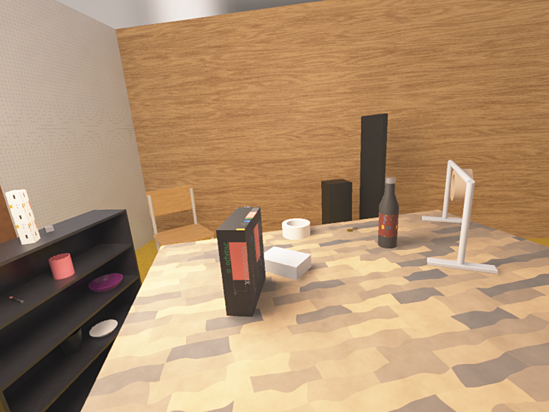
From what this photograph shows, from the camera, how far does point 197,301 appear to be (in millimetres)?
690

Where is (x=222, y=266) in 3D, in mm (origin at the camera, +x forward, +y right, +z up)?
(593, -112, -128)

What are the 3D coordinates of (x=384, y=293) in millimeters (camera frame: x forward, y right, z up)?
(672, 267, -212)

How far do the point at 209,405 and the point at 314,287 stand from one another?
370mm

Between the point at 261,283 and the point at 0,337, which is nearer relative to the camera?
the point at 261,283

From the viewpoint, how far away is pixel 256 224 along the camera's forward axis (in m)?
0.671

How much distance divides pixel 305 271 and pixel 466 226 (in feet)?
1.458

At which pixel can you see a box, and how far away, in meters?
[241,260], 0.582 meters

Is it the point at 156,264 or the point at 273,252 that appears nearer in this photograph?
the point at 273,252

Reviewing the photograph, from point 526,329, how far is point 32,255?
5.294 feet

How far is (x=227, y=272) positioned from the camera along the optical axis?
0.595 meters

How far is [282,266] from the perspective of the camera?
2.531 feet

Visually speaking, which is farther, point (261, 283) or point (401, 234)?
point (401, 234)

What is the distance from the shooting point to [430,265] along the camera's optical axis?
78.8 cm

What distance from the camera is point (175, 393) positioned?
1.459 ft

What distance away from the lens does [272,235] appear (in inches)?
42.77

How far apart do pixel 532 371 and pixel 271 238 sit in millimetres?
761

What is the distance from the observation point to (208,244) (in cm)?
104.5
